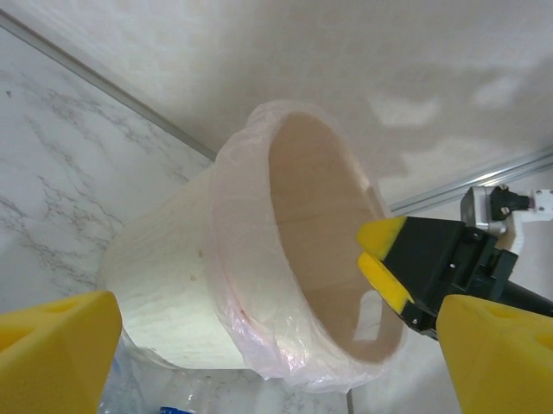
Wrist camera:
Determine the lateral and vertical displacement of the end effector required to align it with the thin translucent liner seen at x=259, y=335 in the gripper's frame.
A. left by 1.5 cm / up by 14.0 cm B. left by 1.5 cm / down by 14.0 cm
B
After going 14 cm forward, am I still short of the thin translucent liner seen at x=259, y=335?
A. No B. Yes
A
